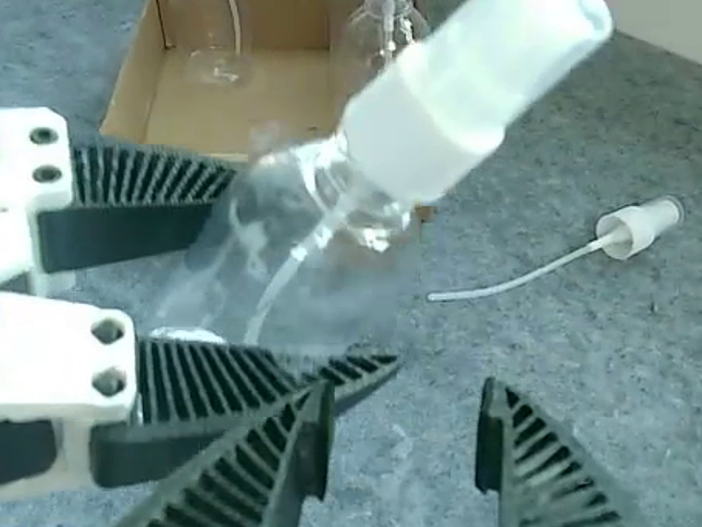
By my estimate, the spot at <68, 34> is 0.43 metres from the camera.
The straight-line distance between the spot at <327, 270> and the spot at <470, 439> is 0.16 metres.
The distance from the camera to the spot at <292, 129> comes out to 0.38 metres.
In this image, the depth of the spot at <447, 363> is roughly 0.29 metres.
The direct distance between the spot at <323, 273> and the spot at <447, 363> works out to 0.17 metres.
